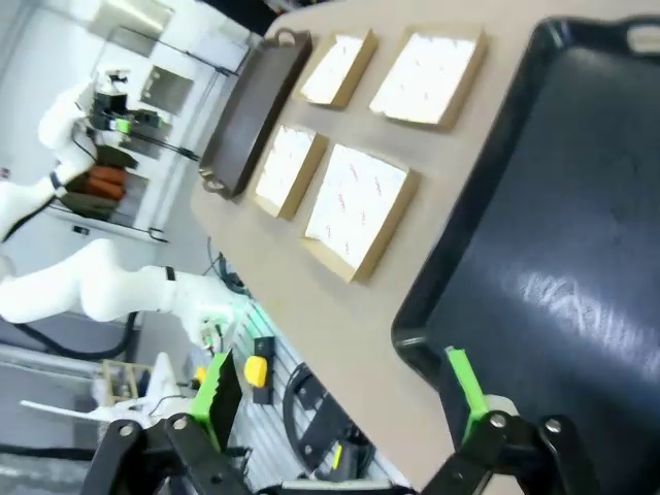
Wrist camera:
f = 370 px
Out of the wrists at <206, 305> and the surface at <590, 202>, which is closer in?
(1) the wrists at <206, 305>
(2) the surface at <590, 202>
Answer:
(2)
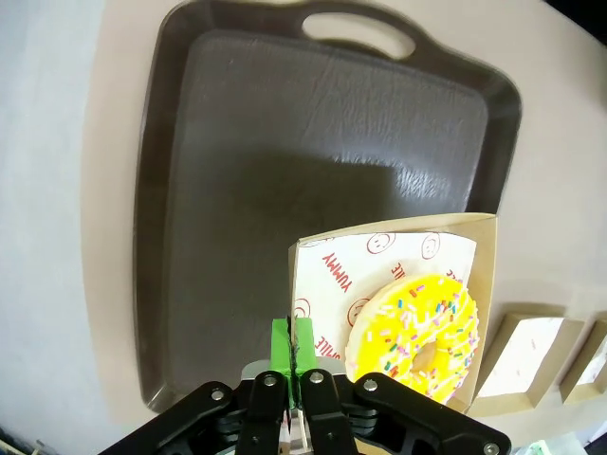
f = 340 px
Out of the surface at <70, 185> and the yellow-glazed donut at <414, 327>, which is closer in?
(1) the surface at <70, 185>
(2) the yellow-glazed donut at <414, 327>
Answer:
(2)
